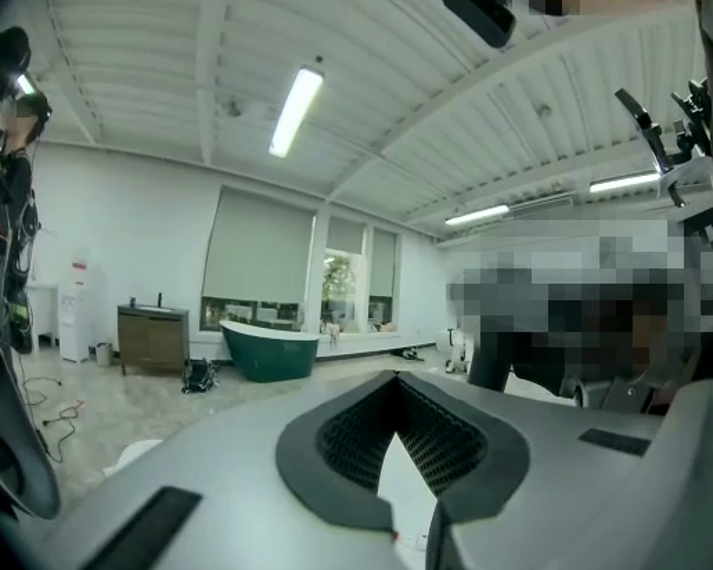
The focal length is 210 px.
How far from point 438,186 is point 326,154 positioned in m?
1.77

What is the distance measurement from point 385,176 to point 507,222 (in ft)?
8.14

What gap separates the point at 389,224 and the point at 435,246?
4.704 feet

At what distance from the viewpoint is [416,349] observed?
14.507 feet

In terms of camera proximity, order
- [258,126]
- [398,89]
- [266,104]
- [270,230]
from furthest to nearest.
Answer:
[270,230], [258,126], [266,104], [398,89]

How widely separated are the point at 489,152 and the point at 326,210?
107.75 inches

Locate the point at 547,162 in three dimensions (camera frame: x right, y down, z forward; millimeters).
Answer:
(2396, -1578, 1737)

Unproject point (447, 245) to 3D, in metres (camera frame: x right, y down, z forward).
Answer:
(2.220, -0.964, 4.732)

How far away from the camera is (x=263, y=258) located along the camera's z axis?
3201 mm

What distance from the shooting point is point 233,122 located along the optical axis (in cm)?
189.2

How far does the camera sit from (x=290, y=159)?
8.748 feet

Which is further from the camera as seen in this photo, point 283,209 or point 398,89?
point 283,209

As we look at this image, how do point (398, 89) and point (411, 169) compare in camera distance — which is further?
point (411, 169)

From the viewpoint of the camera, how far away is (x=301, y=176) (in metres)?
3.10

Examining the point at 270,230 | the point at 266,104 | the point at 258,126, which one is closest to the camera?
the point at 266,104

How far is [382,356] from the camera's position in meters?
3.91

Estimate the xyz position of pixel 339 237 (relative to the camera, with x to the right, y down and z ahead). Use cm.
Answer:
(-31.8, -87.6, 382.3)

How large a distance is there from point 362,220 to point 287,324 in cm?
234.3

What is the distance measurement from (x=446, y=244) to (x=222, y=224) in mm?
4594

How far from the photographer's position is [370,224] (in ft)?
13.41

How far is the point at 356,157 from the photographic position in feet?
8.21

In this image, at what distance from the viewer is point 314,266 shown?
11.610 ft

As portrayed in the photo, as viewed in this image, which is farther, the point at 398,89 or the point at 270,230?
the point at 270,230
